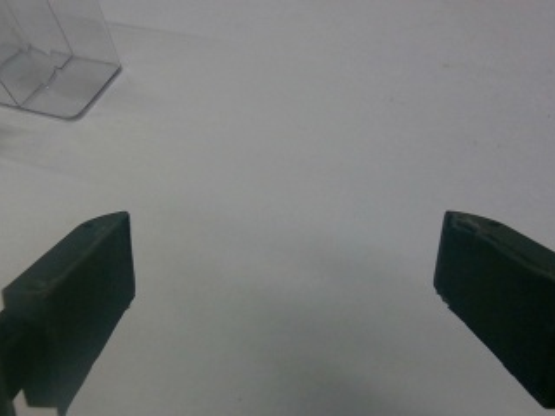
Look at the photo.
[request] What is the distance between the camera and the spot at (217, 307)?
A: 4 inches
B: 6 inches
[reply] B
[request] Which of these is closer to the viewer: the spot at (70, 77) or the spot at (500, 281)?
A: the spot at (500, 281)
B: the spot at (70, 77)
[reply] A
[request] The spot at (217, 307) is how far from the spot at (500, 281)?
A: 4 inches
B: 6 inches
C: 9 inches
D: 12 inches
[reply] A
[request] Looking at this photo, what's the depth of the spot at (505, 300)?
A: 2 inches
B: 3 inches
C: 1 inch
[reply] B
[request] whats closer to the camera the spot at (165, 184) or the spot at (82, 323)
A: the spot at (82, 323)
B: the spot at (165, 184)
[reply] A
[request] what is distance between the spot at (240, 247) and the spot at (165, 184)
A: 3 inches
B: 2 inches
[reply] B
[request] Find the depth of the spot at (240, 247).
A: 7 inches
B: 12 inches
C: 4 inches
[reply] A
